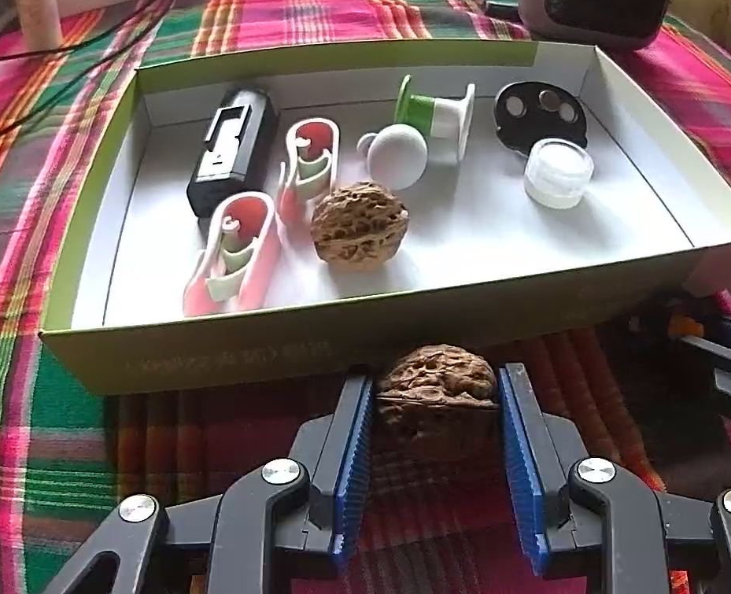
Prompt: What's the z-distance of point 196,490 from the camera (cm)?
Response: 12.4 centimeters

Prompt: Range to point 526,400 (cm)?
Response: 10.0 centimeters

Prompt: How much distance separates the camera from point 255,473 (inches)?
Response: 3.3 inches

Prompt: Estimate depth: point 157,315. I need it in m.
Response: 0.154 meters

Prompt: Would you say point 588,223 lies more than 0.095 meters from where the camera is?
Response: yes

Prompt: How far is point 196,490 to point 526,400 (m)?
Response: 0.092 meters

